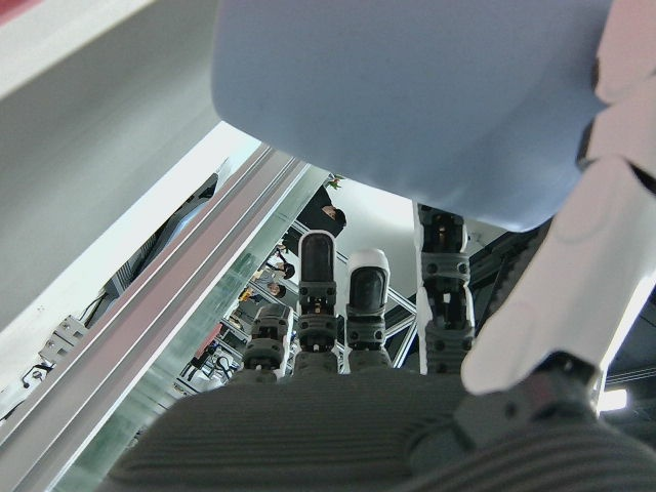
Find the distance between the surface at <443, 79> and the camera. [inches]
=> 4.7
Find the distance between the surface at <425, 385> and the camera. [inches]
=> 3.5
Find the distance between the surface at <219, 396> and the camera. [inches]
=> 3.4
Find the distance between the surface at <509, 469> and the camera. [inches]
=> 2.4
Find the distance between the surface at <360, 273> and the camera. [inches]
=> 9.1
Find the distance between the surface at <542, 316> and the camera. [inches]
=> 2.9
need distance the surface at <219, 396> to the surface at <360, 273>
[inches]
=> 5.9
